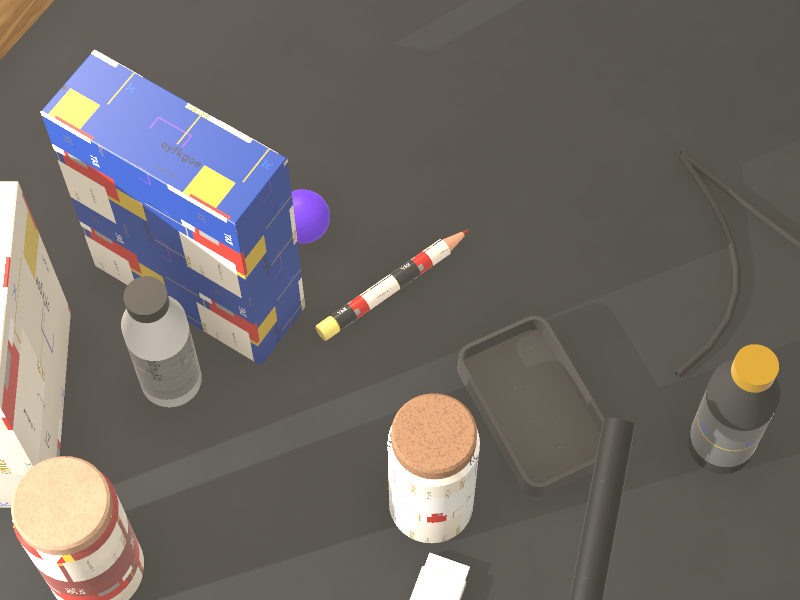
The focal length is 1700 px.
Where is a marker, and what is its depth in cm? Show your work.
Pixel: (388, 286)
Opposite edges: (319, 334), (468, 230)
Apparent span = sqrt((468 - 319)^2 + (334 - 230)^2) = 182 px
Actual span: about 14.8 cm
Depth = focal length * actual span / apparent span = 1700 * 14.8 / 182 = 138.2 cm
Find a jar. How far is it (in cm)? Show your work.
Pixel: (76, 531)
Opposite edges: (29, 556), (124, 512)
Apparent span = sqrt((124 - 29)^2 + (556 - 512)^2) = 105 px
Actual span: about 6.7 cm
Depth = focal length * actual span / apparent span = 1700 * 6.7 / 105 = 108.5 cm
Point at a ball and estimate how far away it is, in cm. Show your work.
Pixel: (310, 215)
Opposite edges: (309, 190), (315, 240)
Apparent span = sqrt((315 - 309)^2 + (240 - 190)^2) = 50 px
Actual span: about 3.9 cm
Depth = focal length * actual span / apparent span = 1700 * 3.9 / 50 = 132.6 cm
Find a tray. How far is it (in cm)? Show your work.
Pixel: (533, 404)
Opposite edges: (495, 332), (577, 479)
Apparent span = sqrt((577 - 495)^2 + (479 - 332)^2) = 168 px
Actual span: about 13.0 cm
Depth = focal length * actual span / apparent span = 1700 * 13.0 / 168 = 131.5 cm
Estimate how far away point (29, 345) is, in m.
1.168
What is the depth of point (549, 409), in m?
1.281
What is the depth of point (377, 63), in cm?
142.3
